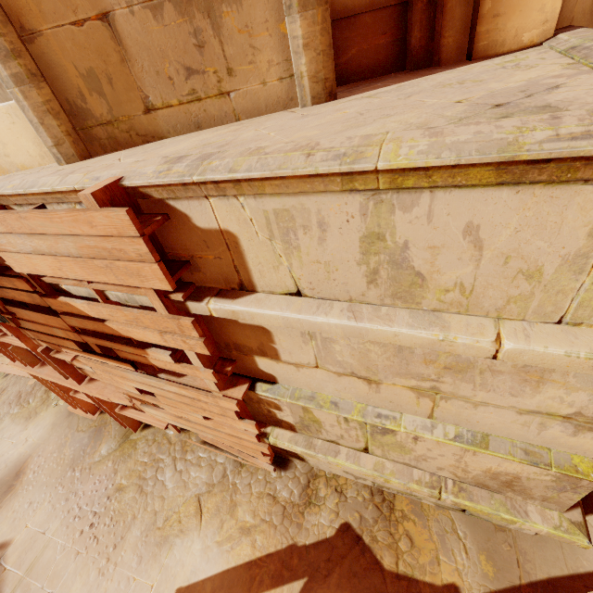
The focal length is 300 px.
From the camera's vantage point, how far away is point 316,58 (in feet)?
8.30

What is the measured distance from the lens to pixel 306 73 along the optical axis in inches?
102

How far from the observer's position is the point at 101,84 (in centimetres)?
265

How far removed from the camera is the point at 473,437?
7.64 feet

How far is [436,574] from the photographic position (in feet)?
10.2

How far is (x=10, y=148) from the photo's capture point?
121 inches

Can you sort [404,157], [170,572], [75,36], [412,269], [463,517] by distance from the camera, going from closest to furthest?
[404,157], [412,269], [75,36], [463,517], [170,572]

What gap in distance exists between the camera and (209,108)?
282cm

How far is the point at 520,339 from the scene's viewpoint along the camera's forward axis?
149 cm

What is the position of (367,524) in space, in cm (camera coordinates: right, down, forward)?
(86, 276, 358)

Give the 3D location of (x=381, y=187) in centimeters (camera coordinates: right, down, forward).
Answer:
(39, -49, 135)

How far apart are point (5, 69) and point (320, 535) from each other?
563cm

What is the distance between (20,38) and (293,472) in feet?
17.8

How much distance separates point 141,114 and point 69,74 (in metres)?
0.59

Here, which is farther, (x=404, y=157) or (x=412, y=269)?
(x=412, y=269)

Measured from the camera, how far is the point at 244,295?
2.21 meters

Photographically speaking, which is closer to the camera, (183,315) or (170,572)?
(183,315)

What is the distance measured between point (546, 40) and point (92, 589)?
8318mm

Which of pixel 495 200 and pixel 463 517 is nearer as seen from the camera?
pixel 495 200

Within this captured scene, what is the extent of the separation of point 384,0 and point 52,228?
147 inches

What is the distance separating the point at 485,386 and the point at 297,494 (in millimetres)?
3163

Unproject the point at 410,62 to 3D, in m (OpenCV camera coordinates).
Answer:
(1.23, -2.52, 3.19)

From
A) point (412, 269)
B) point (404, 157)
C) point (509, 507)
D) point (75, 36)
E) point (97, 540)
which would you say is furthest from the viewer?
point (97, 540)
